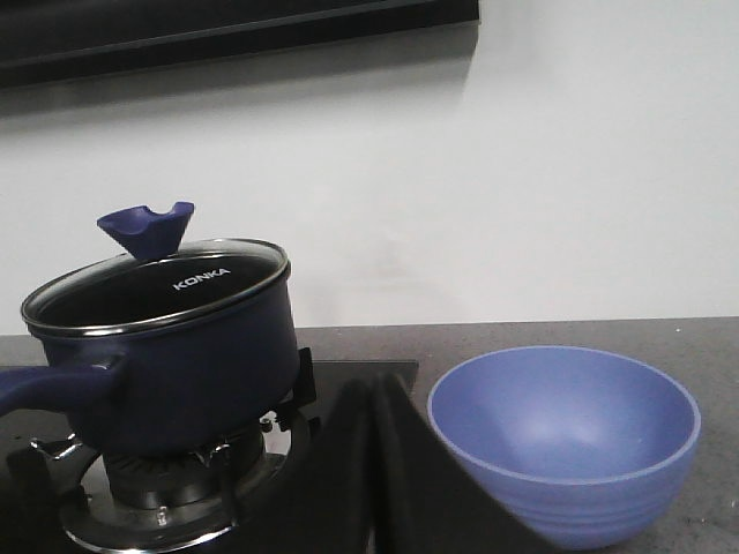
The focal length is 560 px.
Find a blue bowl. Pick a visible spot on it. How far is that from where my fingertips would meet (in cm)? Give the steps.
Where the fingertips would meet: at (377, 418), depth ≈ 11.7 cm
Blue bowl: at (579, 438), depth ≈ 36.4 cm
Forward = object depth − fingertip depth = 36.4 − 11.7 = 24.7 cm
Right of the fingertips ≈ 13.0 cm
Down from the fingertips ≈ 7.9 cm
Total distance = √(forward² + right² + down²) = √(24.7² + 13.0² + 7.9²) = 29.0 cm
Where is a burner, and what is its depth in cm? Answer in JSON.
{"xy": [132, 504], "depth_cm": 37.5}
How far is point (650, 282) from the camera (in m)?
0.576
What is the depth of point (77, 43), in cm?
56.0
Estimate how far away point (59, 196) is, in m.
0.686
